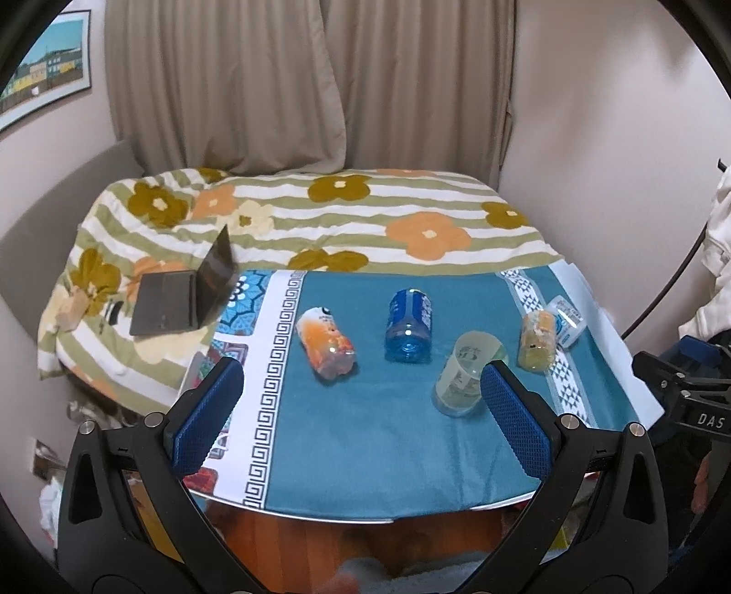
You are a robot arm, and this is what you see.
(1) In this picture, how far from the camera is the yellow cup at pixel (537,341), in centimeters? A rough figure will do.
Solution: 34
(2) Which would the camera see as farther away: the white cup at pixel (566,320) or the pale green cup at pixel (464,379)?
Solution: white cup
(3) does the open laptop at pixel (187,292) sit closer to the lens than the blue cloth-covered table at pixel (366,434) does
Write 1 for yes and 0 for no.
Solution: 0
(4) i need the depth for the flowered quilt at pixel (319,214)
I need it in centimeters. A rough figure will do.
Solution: 102
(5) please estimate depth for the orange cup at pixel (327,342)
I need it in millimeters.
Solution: 340
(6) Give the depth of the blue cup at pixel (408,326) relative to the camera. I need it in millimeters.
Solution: 357
